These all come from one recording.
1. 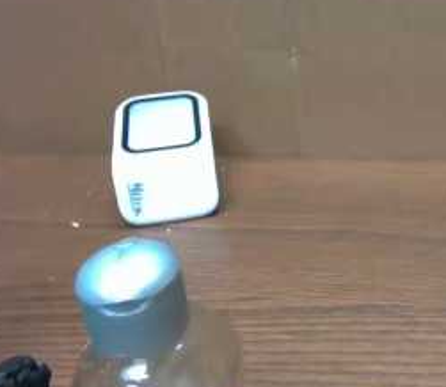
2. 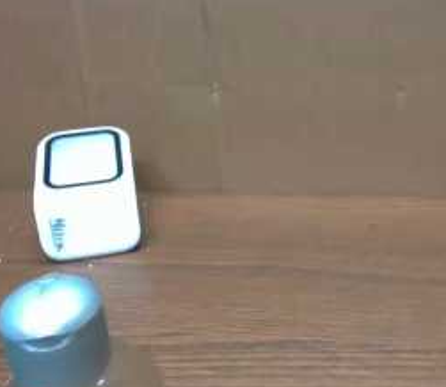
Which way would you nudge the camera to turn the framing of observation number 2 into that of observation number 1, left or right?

left

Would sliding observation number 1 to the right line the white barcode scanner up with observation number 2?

no

